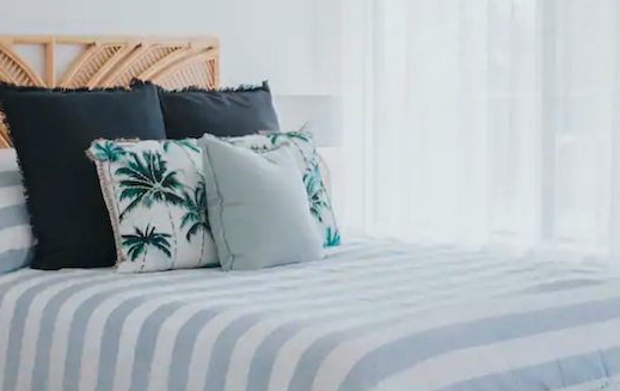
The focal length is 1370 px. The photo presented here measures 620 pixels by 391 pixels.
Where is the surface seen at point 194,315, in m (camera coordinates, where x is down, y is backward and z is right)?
(0.29, -3.30, -0.28)

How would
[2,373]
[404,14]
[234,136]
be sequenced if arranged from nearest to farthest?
[2,373] → [234,136] → [404,14]

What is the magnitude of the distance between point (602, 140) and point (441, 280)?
134 cm

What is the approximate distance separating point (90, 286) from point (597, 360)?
1341mm

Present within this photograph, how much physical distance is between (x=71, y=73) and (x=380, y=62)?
135cm

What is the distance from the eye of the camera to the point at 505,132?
16.8 feet

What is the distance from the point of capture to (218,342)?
10.4 ft

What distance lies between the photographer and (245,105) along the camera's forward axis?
15.2 feet

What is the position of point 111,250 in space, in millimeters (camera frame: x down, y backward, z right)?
(161, -4039, -582)

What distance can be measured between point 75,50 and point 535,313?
2.17 meters

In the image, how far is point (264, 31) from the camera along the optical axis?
5535 millimetres

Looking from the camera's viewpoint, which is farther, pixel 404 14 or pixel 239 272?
pixel 404 14

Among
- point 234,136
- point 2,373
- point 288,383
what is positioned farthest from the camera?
point 234,136

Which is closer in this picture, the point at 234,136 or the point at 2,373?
the point at 2,373

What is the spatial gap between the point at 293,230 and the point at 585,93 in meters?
1.42

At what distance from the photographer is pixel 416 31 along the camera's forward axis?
5.43m

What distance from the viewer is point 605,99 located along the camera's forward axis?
15.9ft

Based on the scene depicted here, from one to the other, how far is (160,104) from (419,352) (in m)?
1.75

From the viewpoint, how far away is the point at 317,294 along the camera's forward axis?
348cm

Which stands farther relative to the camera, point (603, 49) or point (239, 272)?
point (603, 49)

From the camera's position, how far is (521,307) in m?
3.38

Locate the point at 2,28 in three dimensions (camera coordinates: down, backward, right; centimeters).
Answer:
(-56, -461, -104)

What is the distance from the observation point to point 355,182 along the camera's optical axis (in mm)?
5681
